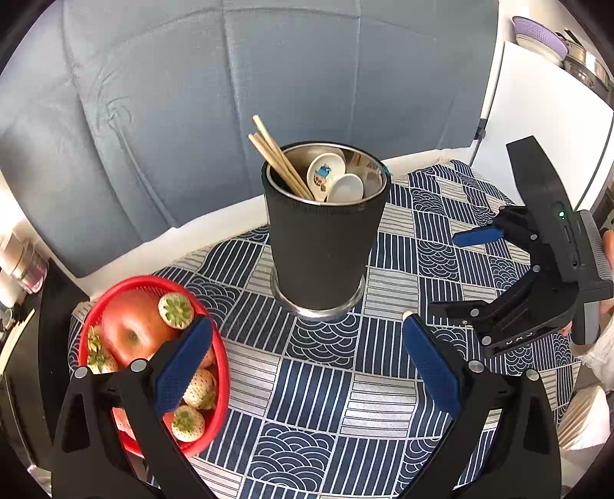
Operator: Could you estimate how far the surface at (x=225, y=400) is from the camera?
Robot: 14.8 cm
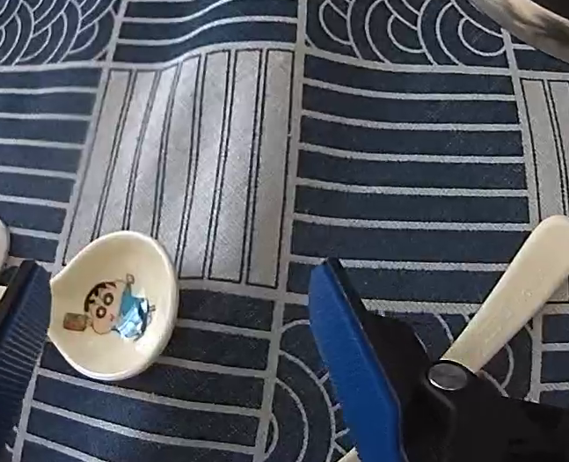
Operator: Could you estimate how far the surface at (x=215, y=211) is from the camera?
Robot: 15.9 cm
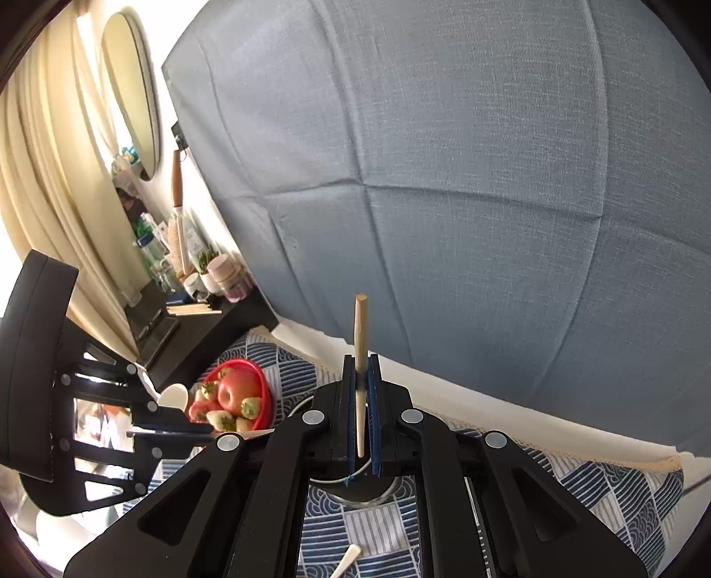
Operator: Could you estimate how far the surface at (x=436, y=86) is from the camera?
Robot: 14.6 cm
